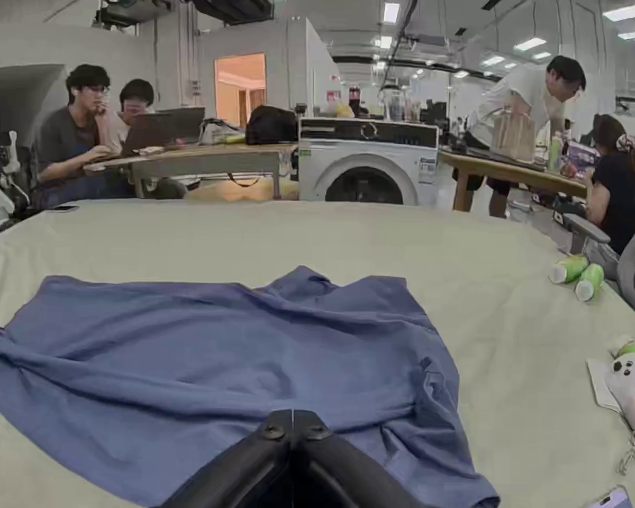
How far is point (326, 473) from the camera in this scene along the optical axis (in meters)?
0.069

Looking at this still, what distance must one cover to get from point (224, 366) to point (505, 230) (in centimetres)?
89.7

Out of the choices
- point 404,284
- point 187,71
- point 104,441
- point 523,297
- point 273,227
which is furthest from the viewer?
point 187,71

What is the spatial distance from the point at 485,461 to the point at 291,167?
1291mm

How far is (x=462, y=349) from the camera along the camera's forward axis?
34.0 cm

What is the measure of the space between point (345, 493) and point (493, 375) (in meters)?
0.318

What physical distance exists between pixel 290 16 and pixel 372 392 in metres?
6.855

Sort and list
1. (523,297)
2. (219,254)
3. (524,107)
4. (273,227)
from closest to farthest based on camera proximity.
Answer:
(523,297) → (219,254) → (273,227) → (524,107)

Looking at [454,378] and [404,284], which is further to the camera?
[404,284]

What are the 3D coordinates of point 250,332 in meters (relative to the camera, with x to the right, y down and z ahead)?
(-0.080, 0.093, 0.345)

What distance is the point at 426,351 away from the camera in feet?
0.980

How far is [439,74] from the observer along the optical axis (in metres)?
6.957

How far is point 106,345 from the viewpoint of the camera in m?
0.300

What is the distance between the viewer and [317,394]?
264mm

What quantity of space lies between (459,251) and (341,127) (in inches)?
31.14

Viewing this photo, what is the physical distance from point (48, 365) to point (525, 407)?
0.546 metres

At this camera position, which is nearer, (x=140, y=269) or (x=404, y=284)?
(x=404, y=284)

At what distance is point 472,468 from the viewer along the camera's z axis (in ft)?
0.597

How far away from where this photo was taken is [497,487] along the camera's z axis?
6.88 inches

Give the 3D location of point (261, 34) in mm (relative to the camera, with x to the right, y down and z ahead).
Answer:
(-1016, -4523, 5062)

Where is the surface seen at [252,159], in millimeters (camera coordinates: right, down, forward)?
(-267, -402, 1208)

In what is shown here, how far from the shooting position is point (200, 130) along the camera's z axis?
1377 mm

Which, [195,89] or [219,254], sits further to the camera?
[195,89]
